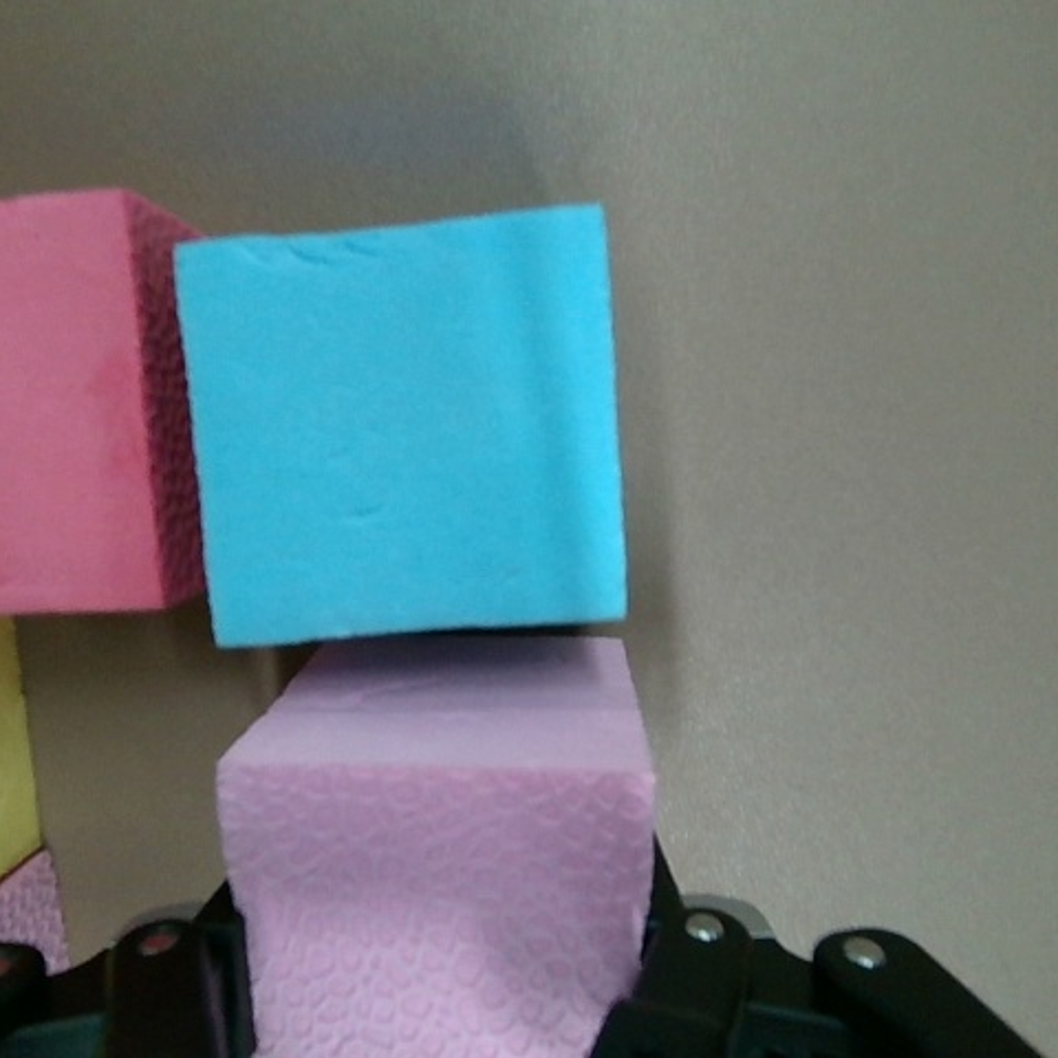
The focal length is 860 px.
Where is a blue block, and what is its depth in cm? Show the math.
Location: (402, 386)
Edges: (197, 446), (614, 411)
Size in pixels = sqrt((614 - 197)^2 + (446 - 411)^2) = 418 px
Real size ≈ 5.9 cm
Distance = focal length * real size / size in pixels = 860 * 5.9 / 418 = 12.1 cm
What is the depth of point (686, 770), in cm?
18.7
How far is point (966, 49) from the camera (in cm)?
16.9
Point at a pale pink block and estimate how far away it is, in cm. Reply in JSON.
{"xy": [18, 913], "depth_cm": 18.1}
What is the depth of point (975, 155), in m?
0.171
